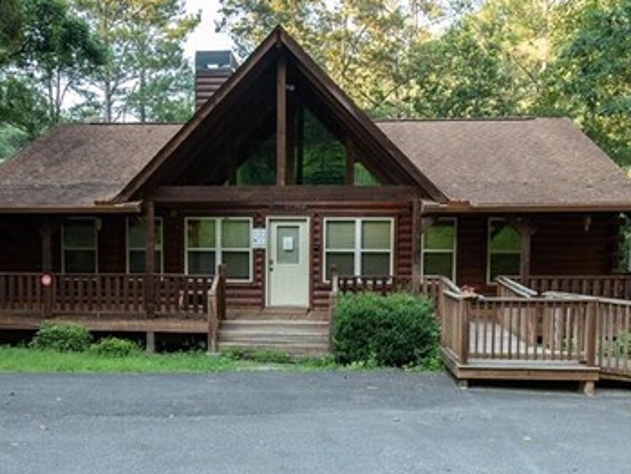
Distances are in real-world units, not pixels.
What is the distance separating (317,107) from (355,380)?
6.41m

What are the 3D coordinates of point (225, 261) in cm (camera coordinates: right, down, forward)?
(-207, 56, 1372)

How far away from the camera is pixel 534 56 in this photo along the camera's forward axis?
29.3 m

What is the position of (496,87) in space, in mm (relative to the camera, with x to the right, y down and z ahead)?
(7399, -6107, 24873)

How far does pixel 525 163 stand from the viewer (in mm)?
14740

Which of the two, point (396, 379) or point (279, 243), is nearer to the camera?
point (396, 379)

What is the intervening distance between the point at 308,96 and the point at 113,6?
2018 cm

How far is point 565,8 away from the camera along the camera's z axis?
75.1ft

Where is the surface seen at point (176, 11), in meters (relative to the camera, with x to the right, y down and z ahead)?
(-7.01, -11.30, 30.25)

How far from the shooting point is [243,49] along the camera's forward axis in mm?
29072

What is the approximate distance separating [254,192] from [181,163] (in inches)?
64.8

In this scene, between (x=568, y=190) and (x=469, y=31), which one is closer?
(x=568, y=190)

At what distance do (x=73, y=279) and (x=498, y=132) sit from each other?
11.5 metres

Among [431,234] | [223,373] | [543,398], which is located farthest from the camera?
[431,234]

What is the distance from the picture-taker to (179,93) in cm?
3193

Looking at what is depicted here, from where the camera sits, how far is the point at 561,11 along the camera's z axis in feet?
77.1

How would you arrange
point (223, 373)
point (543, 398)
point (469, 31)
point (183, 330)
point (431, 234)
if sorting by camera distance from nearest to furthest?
point (543, 398) → point (223, 373) → point (183, 330) → point (431, 234) → point (469, 31)

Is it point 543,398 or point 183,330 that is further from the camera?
point 183,330

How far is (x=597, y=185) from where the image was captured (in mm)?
13437

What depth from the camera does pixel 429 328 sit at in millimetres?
10013

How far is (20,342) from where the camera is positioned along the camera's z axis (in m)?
12.7

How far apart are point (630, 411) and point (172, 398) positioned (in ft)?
18.4

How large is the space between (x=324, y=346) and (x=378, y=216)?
3.67 meters
